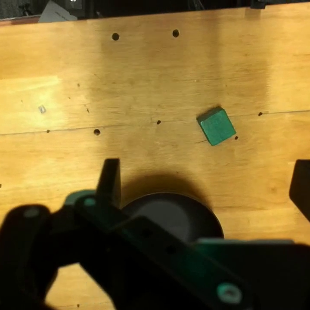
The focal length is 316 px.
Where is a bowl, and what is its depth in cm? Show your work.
Position in the image: (170, 213)
Opposite edges: (140, 197), (223, 236)
Apparent span = √((223 - 140)² + (236 - 197)²) = 92 px
True span ≈ 14.0 cm
Distance from the camera = focal length × true span / apparent span = 316 × 14.0 / 92 = 48.1 cm
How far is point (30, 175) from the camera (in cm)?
47.8
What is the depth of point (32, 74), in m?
0.442
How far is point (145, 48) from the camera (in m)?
0.436
